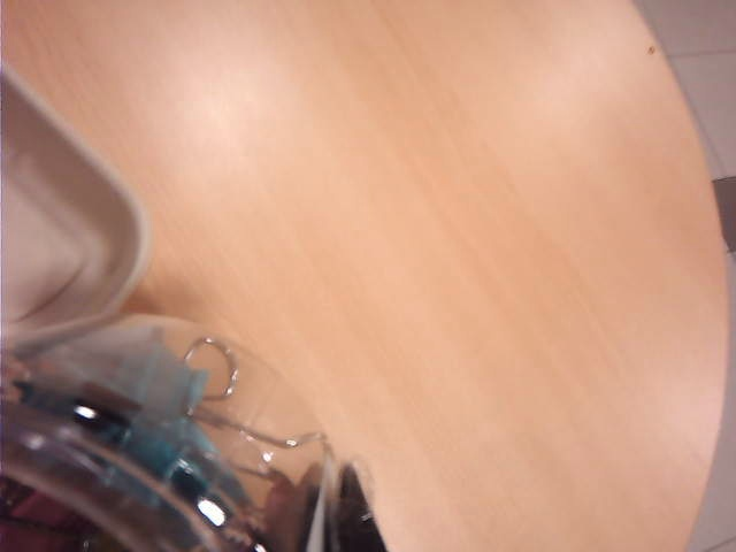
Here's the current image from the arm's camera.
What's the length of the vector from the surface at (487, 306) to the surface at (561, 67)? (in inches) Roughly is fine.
8 in.
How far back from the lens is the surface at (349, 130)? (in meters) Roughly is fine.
0.36 m.
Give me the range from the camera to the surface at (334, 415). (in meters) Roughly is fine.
0.30 m.
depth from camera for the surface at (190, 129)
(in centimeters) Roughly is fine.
33 cm.
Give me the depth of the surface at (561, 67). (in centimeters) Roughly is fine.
42 cm.
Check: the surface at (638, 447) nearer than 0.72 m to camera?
Yes.
